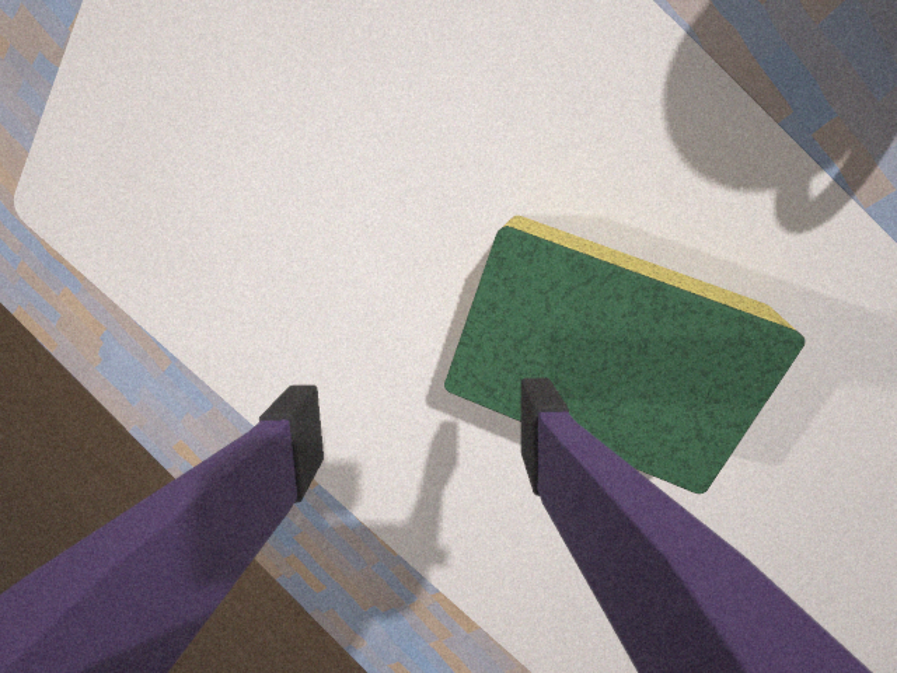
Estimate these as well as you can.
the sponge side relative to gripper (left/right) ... Right
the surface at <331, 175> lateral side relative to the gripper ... Left
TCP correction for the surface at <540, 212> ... Right: 47 millimetres, then up: 61 millimetres
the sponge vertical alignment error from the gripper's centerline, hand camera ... Up: 10 millimetres
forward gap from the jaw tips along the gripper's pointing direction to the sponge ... 45 millimetres
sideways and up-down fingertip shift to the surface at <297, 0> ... Left: 55 millimetres, then up: 147 millimetres
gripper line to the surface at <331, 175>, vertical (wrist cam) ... Up: 78 millimetres
